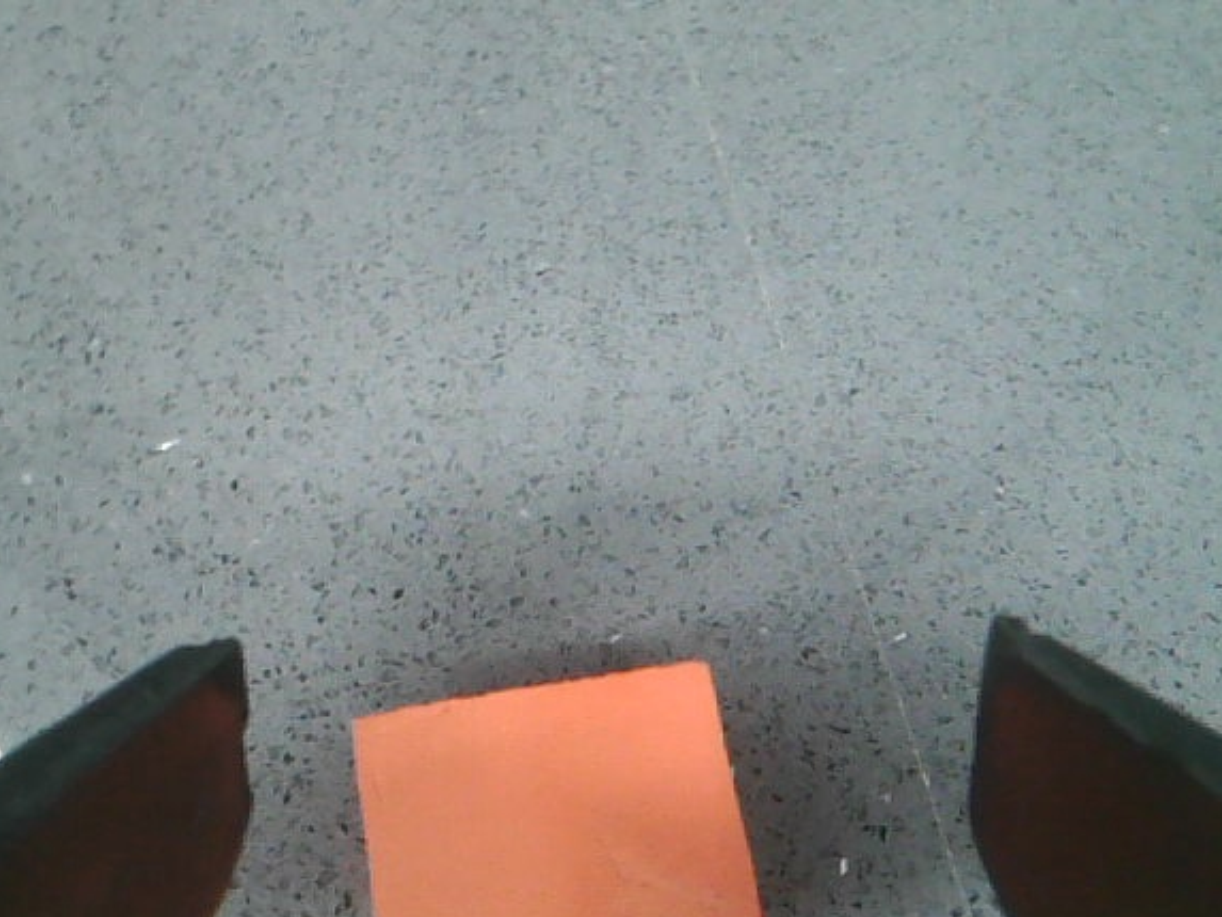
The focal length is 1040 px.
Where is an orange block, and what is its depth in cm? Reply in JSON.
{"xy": [561, 873], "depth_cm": 15.9}
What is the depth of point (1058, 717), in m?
0.091
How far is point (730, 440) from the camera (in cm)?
26.5
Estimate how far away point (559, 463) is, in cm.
25.6
